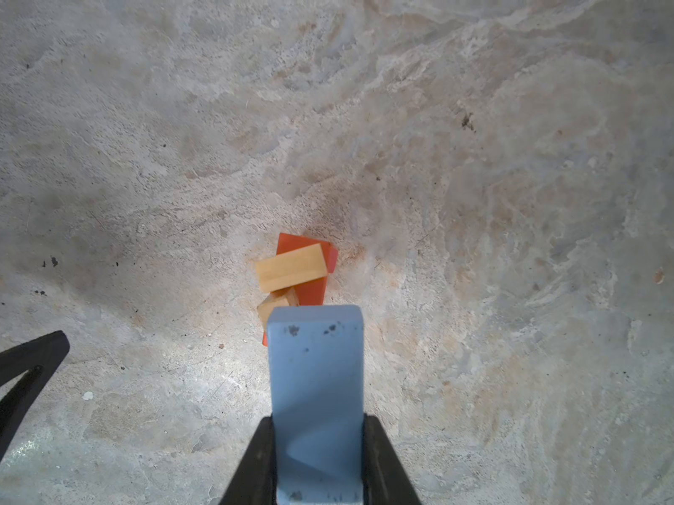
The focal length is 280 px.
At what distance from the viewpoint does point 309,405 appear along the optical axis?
84 mm

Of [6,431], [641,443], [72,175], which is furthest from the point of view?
[641,443]

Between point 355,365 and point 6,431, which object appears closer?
point 355,365

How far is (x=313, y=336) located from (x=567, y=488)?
28.4 centimetres

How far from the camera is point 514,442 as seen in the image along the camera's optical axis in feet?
0.731

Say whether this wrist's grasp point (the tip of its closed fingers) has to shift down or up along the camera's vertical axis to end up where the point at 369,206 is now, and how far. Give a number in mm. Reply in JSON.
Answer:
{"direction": "up", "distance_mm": 87}

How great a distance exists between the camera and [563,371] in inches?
8.72

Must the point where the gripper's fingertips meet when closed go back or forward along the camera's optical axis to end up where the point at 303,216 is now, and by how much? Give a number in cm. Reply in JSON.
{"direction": "forward", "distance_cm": 12.1}

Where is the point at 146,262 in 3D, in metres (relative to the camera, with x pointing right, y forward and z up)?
(-0.146, 0.208, -0.007)

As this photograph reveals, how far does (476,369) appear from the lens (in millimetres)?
219

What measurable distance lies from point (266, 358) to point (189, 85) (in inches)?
7.73

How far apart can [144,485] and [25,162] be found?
25.6 centimetres

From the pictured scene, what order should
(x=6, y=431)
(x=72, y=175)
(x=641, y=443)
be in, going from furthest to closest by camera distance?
(x=641, y=443) > (x=72, y=175) > (x=6, y=431)

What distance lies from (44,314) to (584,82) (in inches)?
16.83

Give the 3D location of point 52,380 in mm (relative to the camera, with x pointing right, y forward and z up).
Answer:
(-230, 209, -96)

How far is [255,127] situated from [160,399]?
210 millimetres

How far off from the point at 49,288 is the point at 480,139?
340 mm

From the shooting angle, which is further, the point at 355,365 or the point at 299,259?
the point at 299,259

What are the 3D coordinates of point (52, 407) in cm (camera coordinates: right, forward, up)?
(-23.2, 21.0, -11.8)

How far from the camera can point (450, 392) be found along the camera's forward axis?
22.0 cm

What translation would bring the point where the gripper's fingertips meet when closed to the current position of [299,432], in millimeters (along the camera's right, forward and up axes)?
(-5, -5, 4)

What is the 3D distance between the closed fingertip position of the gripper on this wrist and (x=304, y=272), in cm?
5.8

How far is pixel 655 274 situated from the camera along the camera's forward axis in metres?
0.220

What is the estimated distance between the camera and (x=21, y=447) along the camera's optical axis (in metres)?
0.210

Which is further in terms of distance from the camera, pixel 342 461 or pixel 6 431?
pixel 6 431

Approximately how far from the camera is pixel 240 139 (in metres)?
0.208

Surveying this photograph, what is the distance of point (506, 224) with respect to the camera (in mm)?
216
